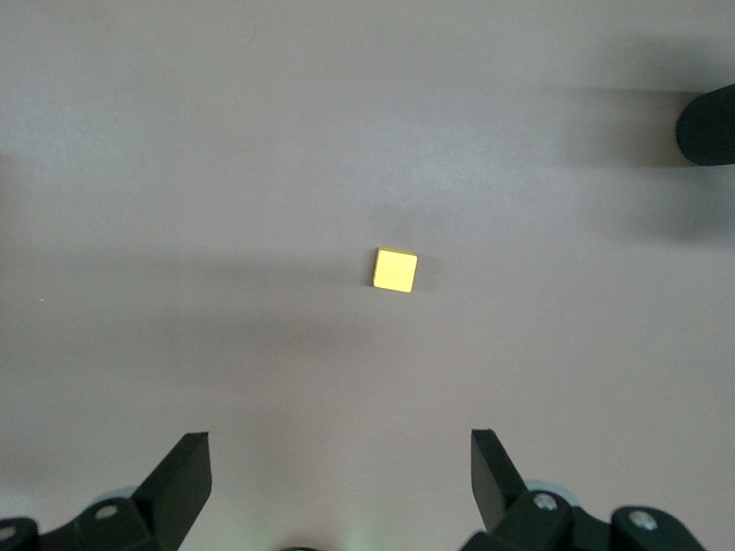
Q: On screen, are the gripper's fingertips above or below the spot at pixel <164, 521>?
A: Above
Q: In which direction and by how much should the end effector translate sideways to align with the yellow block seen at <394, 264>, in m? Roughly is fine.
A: right by 0.05
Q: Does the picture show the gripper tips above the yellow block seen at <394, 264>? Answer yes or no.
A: No
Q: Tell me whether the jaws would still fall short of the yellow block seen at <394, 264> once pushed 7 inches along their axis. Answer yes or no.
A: Yes
